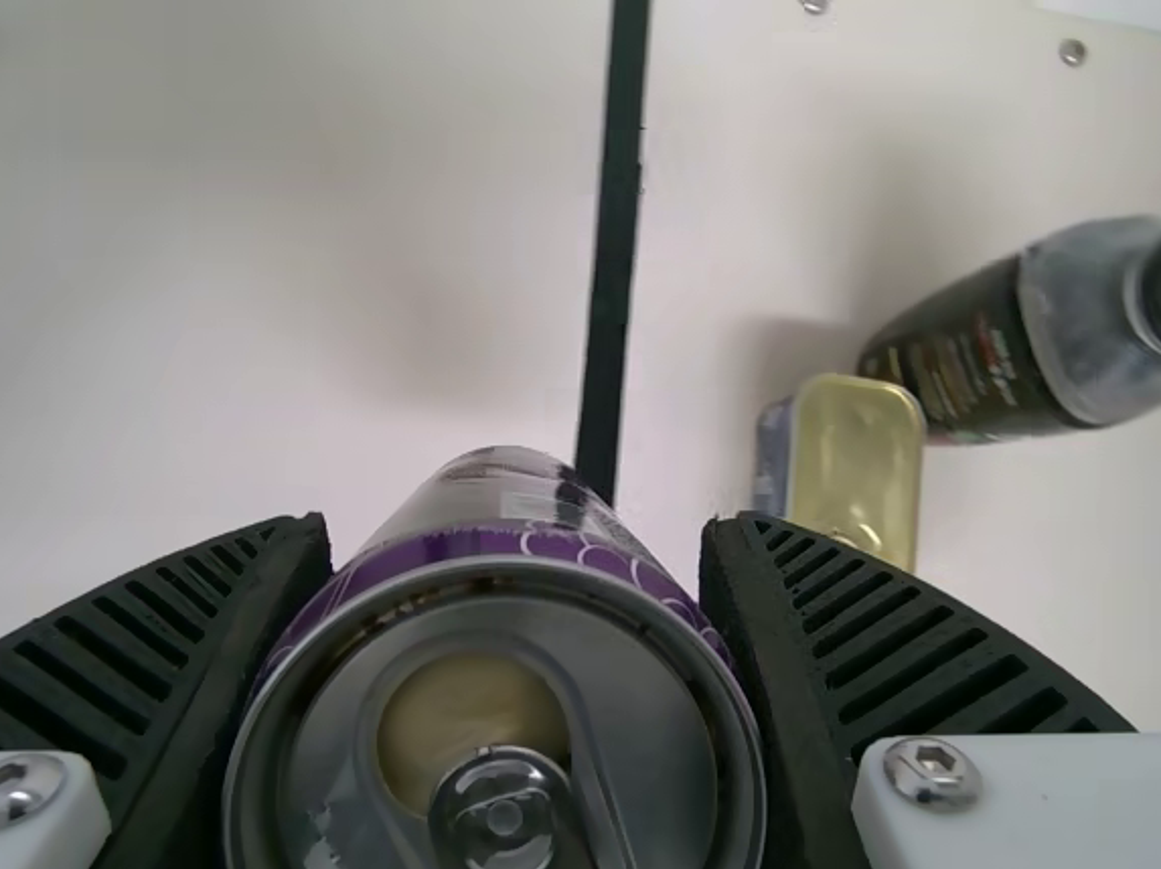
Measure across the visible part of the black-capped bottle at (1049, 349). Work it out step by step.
Physical span ≈ 6.2 cm
Edges: (1036, 243), (1059, 430)
Span in the image = √((1059 - 1036)² + (430 - 243)²) = 188 px
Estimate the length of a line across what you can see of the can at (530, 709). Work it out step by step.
Physical span ≈ 5.0 cm
Edges: (250, 709), (748, 709)
Span in the image = 748 - 250 = 498 px
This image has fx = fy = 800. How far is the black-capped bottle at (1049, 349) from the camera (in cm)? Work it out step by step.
Distance from the camera = focal length · physical span / span in the image = 800 · 6.2 / 188 = 26.4 cm
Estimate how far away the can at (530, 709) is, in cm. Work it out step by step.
Distance from the camera = focal length · physical span / span in the image = 800 · 5.0 / 498 = 8.0 cm
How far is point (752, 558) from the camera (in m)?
0.105
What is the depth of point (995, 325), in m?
0.269
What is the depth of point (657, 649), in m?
0.083
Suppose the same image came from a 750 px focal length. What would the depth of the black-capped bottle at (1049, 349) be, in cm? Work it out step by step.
Distance from the camera = focal length · physical span / span in the image = 750 · 6.2 / 188 = 24.7 cm
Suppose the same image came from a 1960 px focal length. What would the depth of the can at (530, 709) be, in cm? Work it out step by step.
Distance from the camera = focal length · physical span / span in the image = 1960 · 5.0 / 498 = 19.7 cm
